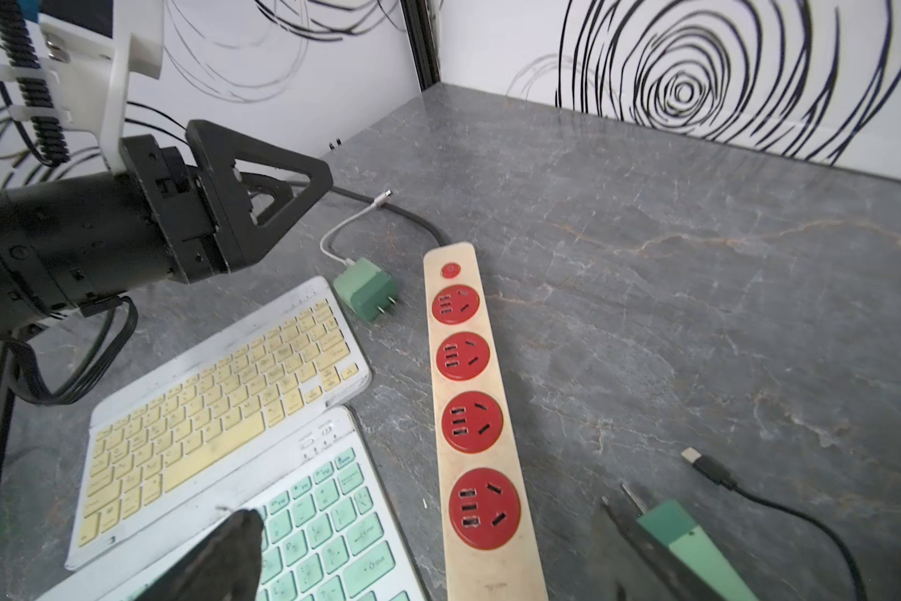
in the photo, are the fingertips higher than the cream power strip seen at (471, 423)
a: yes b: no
b: no
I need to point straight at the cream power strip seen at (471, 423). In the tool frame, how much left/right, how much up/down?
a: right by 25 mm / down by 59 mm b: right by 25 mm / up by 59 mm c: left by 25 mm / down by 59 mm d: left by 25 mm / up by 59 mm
a: right by 25 mm / down by 59 mm
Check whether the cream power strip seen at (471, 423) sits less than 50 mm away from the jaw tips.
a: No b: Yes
a: No
